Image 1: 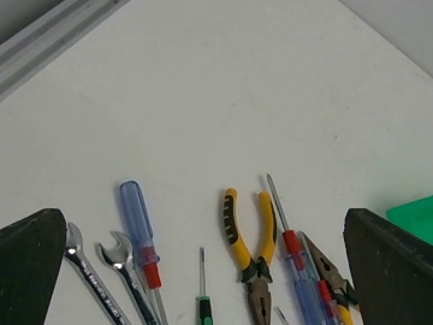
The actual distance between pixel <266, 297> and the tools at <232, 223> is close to 7.8 cm.
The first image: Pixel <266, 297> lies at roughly 45.2 cm from the camera.
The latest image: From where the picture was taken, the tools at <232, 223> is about 47.1 cm away.
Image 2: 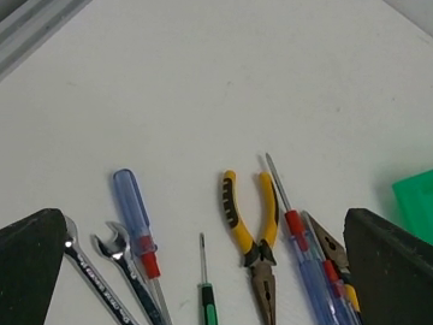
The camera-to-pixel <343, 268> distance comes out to 47.5 cm.
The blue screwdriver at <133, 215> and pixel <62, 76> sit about 16.2 cm from each other.
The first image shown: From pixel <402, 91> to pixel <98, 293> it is 52.4 cm.
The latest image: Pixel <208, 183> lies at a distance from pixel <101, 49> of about 18.2 cm.
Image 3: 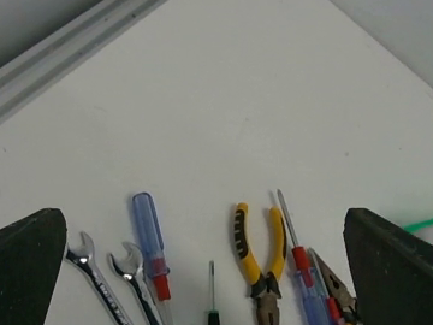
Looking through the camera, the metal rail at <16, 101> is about 49.0 cm away.
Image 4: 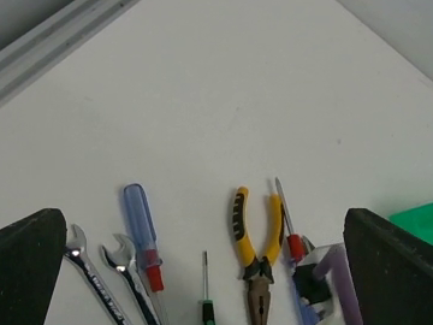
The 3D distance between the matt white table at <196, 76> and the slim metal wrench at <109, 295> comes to 27.4 cm.
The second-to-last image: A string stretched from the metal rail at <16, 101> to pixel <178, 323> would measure 28.0 cm.
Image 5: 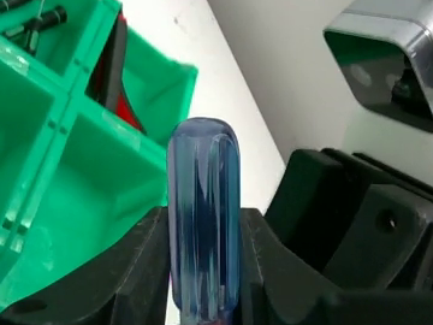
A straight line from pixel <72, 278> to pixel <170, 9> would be 63.8 cm long.
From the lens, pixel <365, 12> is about 16.1 cm away.
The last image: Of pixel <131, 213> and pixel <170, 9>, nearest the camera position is pixel <131, 213>.
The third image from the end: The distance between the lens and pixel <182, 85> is 55.1 cm.
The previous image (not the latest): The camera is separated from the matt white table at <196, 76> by 55.8 cm.
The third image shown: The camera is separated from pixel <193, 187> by 49.4 cm.
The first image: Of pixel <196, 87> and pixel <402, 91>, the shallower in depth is pixel <196, 87>.
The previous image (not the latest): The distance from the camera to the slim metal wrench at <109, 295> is 40.5 cm.
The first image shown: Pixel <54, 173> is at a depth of 43.9 cm.
